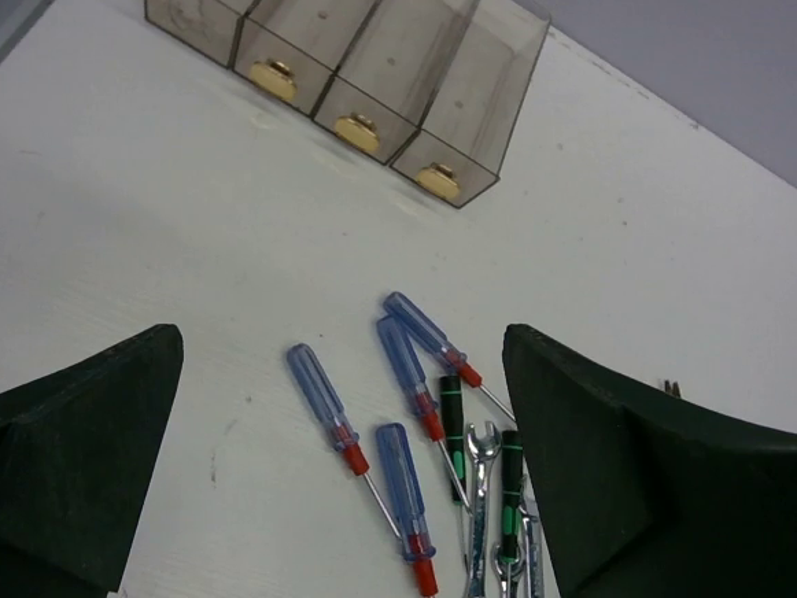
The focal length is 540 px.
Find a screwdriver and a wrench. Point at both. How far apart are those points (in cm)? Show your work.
Screwdriver: at (325, 405), depth ≈ 38.7 cm
Wrench: at (484, 450), depth ≈ 43.2 cm
Offset in the image plane ≈ 13.4 cm
Depth offset = 43.2 - 38.7 = 4.5 cm
Straight-line distance = sqrt(offset in the image plane^2 + depth offset^2) = sqrt(13.4^2 + 4.5^2) = 14.1 cm
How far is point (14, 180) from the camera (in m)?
0.365
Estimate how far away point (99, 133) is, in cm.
39.5
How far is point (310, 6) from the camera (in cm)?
50.2
